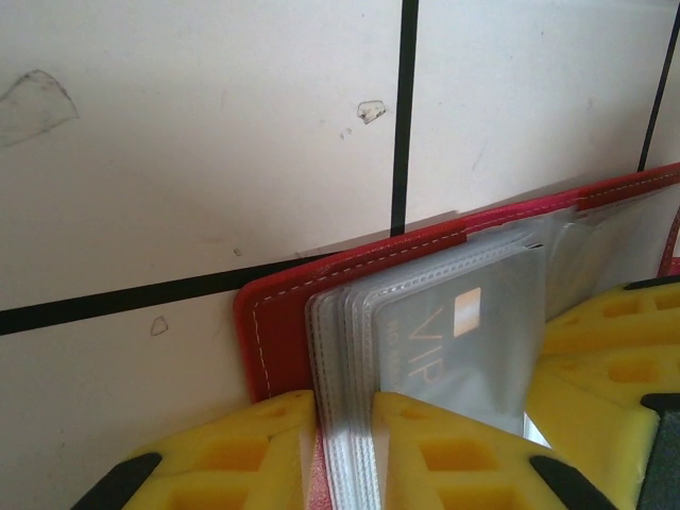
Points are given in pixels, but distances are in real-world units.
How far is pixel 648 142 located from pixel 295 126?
0.125 meters

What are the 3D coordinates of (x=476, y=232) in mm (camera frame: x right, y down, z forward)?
(34, -6, 104)

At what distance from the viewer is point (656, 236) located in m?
0.147

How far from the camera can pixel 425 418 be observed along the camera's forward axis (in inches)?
3.00

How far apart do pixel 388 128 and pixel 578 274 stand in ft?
0.276

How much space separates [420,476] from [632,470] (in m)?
0.062

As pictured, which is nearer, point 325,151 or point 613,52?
point 325,151

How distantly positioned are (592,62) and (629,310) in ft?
0.232

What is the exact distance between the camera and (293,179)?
7.9cm

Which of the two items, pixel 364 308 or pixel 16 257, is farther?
pixel 364 308

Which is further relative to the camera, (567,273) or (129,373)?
(567,273)

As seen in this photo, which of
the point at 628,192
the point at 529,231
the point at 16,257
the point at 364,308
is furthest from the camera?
the point at 628,192

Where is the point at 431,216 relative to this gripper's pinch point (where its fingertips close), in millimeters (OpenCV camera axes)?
(21, -44, 5)

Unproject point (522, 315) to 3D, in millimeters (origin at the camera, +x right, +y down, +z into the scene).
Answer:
(49, 15, 112)

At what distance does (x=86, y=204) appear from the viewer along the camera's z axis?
0.208ft

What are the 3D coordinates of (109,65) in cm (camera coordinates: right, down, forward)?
(-3.3, -2.7, 5.9)

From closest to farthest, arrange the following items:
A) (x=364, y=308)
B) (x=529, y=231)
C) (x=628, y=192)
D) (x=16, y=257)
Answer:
(x=16, y=257), (x=364, y=308), (x=529, y=231), (x=628, y=192)

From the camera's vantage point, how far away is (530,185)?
0.371ft

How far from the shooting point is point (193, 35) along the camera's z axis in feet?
0.208

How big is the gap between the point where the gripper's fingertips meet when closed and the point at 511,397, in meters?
0.052

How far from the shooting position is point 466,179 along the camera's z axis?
0.330 feet

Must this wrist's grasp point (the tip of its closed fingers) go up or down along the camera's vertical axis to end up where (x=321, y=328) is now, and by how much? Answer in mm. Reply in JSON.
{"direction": "up", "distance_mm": 20}

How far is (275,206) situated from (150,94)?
0.027 meters

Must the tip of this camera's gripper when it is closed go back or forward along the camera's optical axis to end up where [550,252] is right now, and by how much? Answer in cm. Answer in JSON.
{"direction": "forward", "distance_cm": 2.5}

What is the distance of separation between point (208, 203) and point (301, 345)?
1.36 inches

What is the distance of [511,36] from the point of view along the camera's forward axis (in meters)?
0.094

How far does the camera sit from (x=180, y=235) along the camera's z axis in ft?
0.234
